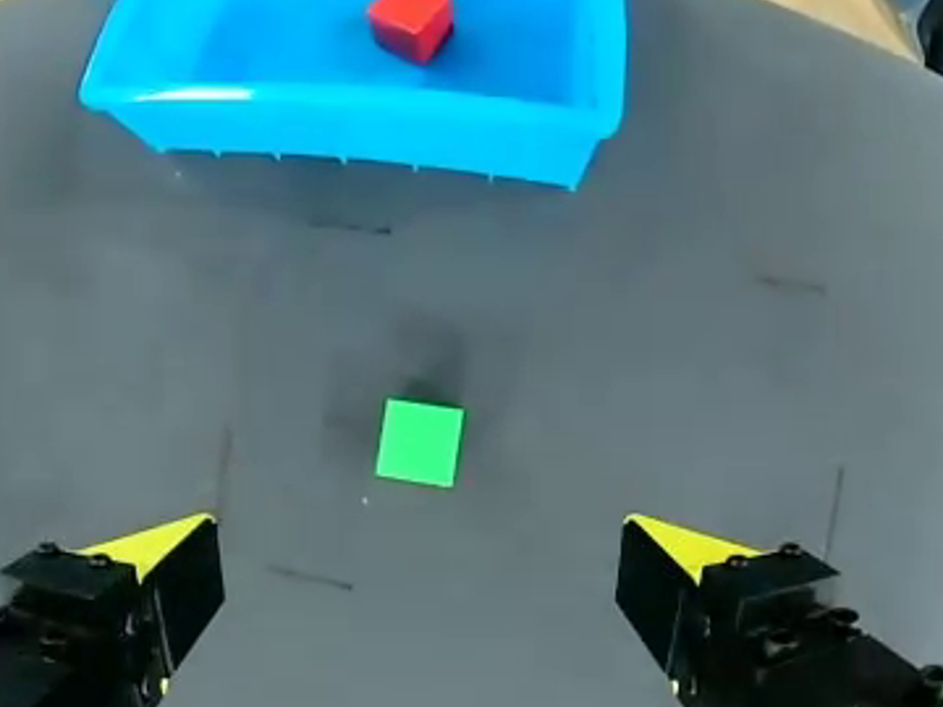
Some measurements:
Does the green cube @ <415, 443> measure wider than 5 cm across? (yes/no)
no

What's the depth to the red cube @ <409, 17>?
around 22.1 cm

Let me know the depth of the blue plastic box.
around 21.9 cm

